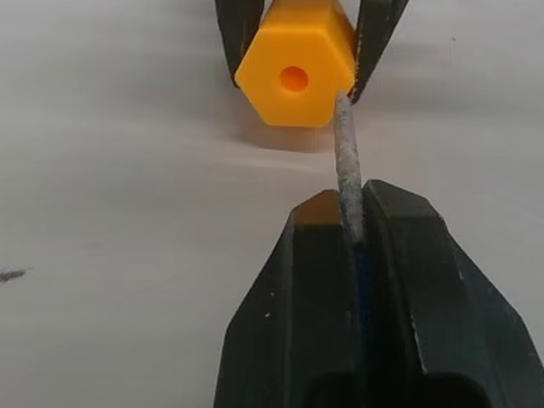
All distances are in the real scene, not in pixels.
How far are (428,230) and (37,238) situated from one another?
99 mm

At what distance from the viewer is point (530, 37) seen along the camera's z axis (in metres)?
0.20

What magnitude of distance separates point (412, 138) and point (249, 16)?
5.8 cm

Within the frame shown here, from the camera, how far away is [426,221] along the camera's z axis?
0.08m

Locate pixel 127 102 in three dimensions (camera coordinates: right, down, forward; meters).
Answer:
(-0.045, -0.032, 0.172)

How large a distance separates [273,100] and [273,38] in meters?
0.02

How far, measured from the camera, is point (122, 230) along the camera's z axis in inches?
5.43

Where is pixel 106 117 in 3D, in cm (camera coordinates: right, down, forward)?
(-5.0, -2.6, 16.8)

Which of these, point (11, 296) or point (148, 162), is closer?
point (11, 296)

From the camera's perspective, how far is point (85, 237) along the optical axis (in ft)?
0.45

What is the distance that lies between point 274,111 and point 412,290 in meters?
0.09

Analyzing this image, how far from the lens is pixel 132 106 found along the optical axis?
171 millimetres

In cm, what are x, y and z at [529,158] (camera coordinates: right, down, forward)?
(7.4, -1.3, 15.5)

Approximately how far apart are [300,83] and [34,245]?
0.251ft

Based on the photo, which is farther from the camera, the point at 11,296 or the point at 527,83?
the point at 527,83

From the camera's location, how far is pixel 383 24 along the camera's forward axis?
0.14m

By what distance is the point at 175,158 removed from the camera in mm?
155

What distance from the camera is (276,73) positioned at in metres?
0.14

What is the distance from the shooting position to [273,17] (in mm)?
140

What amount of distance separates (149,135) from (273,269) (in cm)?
9.7
